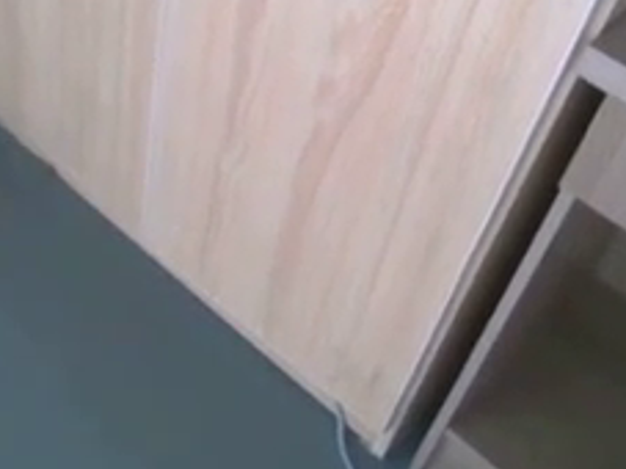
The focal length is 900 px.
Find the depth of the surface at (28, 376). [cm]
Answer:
103.9 cm
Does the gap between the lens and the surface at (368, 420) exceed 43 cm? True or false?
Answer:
true
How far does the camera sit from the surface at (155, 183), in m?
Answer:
1.050 m
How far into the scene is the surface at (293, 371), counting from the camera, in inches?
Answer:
42.4 in
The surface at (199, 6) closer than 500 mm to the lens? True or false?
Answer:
false
